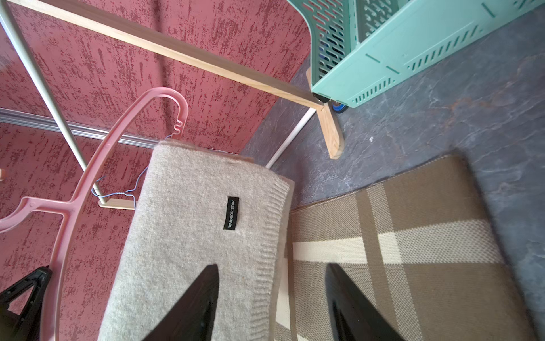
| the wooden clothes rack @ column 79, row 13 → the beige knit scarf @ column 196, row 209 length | 26.1 centimetres. |
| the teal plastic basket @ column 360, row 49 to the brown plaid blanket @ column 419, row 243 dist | 19.9 centimetres. |
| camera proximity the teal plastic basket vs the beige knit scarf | The teal plastic basket. |
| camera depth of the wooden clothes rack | 22.2 centimetres. |
